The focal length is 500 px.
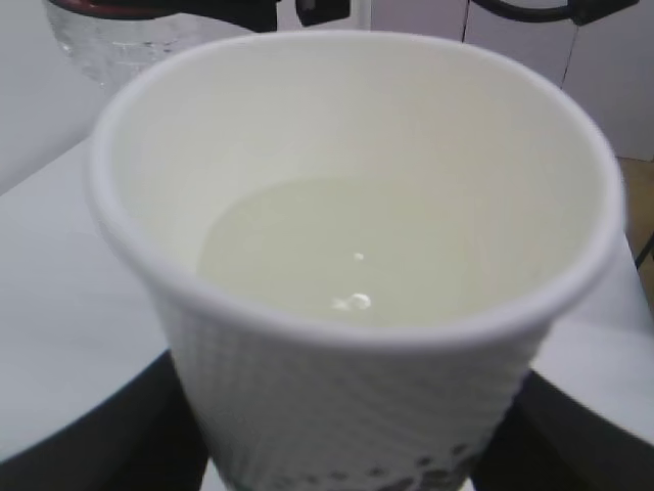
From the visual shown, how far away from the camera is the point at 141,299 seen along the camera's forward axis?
15.27 inches

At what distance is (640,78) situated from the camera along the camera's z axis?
140.2cm

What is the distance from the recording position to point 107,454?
0.216ft

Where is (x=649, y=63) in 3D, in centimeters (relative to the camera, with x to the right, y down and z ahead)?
(87.5, -44.7, 137.5)

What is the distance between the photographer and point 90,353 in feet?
1.135

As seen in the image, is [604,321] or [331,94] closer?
[331,94]

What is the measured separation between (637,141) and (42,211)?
1.593 meters

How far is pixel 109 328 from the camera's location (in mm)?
364

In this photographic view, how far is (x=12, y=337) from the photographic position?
0.358 meters

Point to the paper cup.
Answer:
(347,400)

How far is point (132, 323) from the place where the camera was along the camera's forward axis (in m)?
0.367

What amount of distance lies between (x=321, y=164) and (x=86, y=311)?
0.325 meters

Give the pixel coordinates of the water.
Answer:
(327, 256)

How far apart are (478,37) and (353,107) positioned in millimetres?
1504

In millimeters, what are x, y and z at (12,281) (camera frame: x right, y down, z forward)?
(-251, 42, 406)

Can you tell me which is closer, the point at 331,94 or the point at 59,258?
the point at 331,94

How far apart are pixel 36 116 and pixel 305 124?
53.1 centimetres

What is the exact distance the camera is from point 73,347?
13.79 inches

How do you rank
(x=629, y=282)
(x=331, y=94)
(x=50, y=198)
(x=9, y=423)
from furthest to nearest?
(x=50, y=198) → (x=629, y=282) → (x=9, y=423) → (x=331, y=94)
